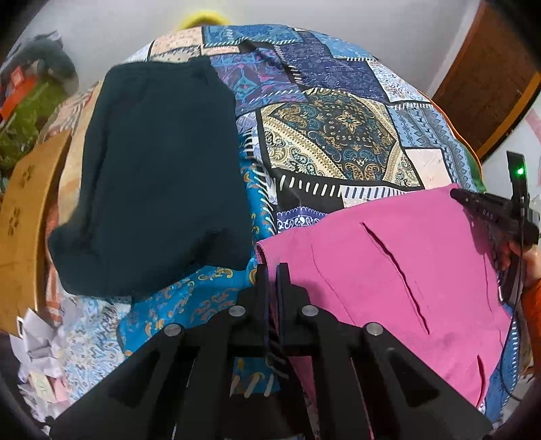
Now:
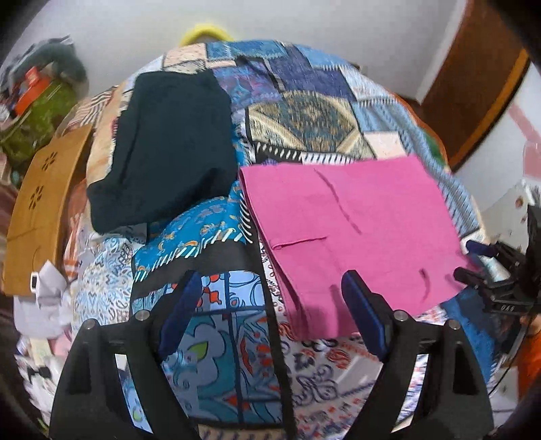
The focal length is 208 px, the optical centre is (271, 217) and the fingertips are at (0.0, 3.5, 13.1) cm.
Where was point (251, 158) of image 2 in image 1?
[271, 199]
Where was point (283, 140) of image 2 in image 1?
[316, 167]
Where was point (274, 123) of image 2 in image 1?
[300, 137]
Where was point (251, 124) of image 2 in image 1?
[268, 140]
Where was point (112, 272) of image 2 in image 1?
[97, 345]
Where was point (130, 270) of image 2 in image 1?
[117, 344]
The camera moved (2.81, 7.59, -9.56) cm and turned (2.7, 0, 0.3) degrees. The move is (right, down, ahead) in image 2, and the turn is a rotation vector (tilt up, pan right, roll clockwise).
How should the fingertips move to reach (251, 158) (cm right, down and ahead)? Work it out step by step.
In image 1: (271, 199)
Lens distortion: small
With the camera's turn undone = (271, 199) rotated by (-2.7, 0, -0.3) degrees = (271, 209)
Disparity in y = 209 − 158 = 51 px
Pixels from centre = 209 − 217 = -8 px
Depth = (focal length × move down − pixels from centre × move ahead) / disparity = (208 × 7.59 − (-8) × (-9.56)) / 51 = (1578.72 − 76.48) / 51 = 1502.24 / 51 = 29.5 cm
Right of the camera ≈ -2.9 cm
Down from the camera ≈ -8.6 cm
From the fingertips = (right, down, depth) − fingertips = (-2.9, -8.6, 29.5) − (0.0, 3.5, 13.1) = (-2.9, -12.1, 16.4) cm
Between the fingers? no
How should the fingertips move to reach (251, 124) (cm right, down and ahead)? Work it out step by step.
In image 1: (268, 140)
Lens distortion: too large to triangulate
Estimated depth ≈ 30.4 cm
Right of the camera ≈ -3.2 cm
Down from the camera ≈ -14.6 cm
From the fingertips = (right, down, depth) − fingertips = (-3.2, -14.6, 30.4) − (0.0, 3.5, 13.1) = (-3.2, -18.1, 17.3) cm
Between the fingers? no
